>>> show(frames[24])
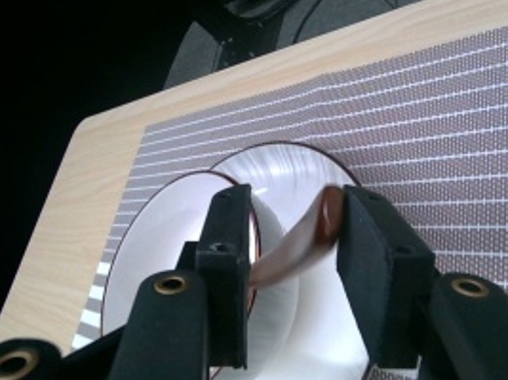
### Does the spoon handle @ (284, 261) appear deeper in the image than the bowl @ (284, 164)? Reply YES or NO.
NO.

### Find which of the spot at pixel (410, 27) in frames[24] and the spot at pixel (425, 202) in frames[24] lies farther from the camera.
The spot at pixel (410, 27) in frames[24].

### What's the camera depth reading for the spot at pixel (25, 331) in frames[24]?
Roughly 447mm.

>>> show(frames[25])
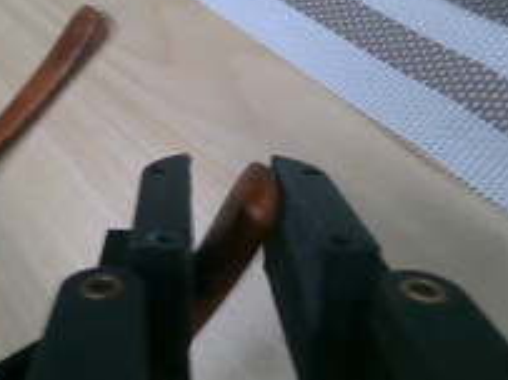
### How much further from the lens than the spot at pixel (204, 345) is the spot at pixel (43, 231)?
Roughly 28mm.

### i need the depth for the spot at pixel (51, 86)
Roughly 190mm.

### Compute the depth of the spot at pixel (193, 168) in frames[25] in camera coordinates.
Roughly 166mm.

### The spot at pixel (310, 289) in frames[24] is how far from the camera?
Roughly 229mm.

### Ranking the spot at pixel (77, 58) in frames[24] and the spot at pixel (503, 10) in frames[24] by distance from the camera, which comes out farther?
The spot at pixel (77, 58) in frames[24].

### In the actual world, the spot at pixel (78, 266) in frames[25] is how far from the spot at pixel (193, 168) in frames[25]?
Roughly 50mm.

